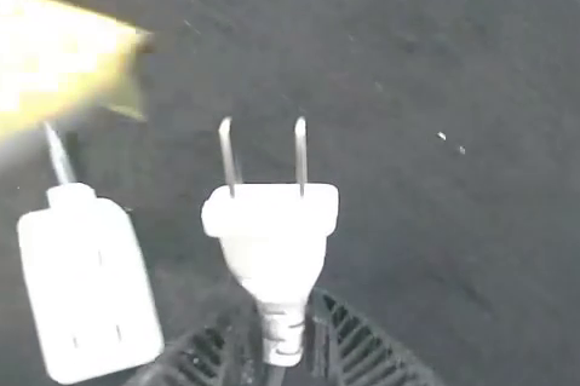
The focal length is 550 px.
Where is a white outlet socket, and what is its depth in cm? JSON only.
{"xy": [88, 291], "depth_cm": 15.8}
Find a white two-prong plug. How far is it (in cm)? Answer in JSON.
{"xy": [270, 229], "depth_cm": 10.5}
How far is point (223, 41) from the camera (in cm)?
18.9
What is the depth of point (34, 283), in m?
0.157
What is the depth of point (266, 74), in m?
0.191
